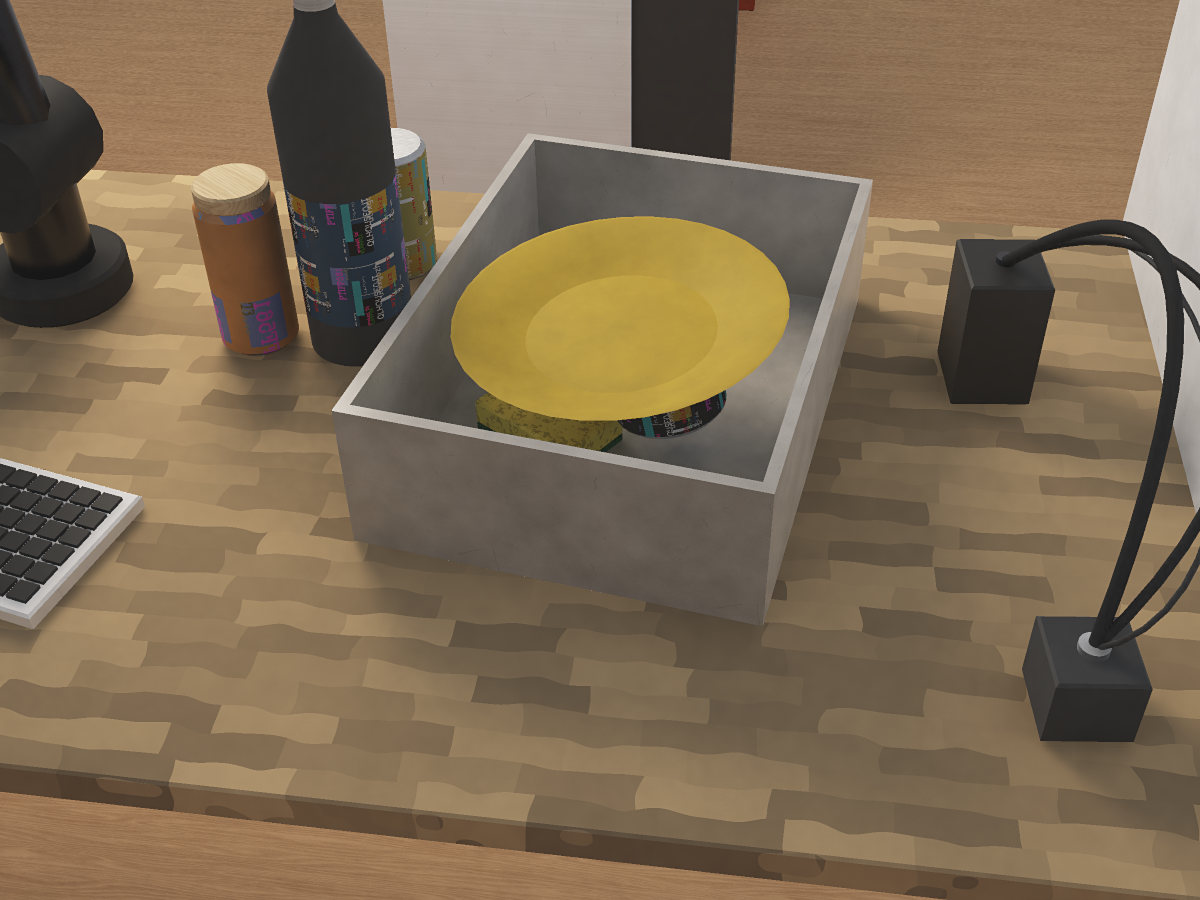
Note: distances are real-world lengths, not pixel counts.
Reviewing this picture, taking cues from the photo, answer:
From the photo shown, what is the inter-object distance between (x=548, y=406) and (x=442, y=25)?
1.67 metres

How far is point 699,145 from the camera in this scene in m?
2.57

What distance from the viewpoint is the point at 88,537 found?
1.02 meters

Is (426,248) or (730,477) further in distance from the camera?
(426,248)

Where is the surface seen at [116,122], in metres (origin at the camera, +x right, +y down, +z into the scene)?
(-1.103, -0.747, 3.259)

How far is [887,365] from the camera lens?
3.873 feet

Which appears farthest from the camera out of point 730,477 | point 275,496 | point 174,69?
point 174,69

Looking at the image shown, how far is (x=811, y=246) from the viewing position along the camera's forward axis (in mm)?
1221

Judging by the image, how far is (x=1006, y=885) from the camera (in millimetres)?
817

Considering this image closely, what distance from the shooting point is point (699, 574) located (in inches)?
37.34

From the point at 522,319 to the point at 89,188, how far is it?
1.913ft

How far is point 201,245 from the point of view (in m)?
1.14

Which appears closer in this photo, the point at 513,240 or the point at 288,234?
the point at 513,240

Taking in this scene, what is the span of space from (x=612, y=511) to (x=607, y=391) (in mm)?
112

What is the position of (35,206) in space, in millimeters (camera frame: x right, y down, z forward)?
(-458, -197, 1159)

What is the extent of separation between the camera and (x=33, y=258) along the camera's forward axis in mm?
1218

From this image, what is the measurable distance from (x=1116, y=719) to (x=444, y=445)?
45.4cm
